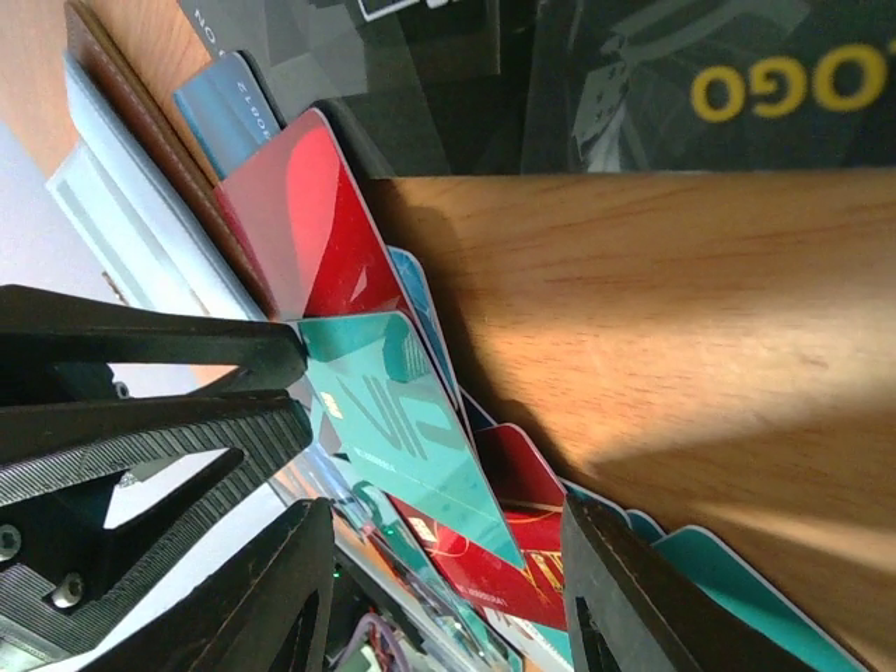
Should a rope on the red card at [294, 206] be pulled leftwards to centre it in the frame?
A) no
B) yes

A

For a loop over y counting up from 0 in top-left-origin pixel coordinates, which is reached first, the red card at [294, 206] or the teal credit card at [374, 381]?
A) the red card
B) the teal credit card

A

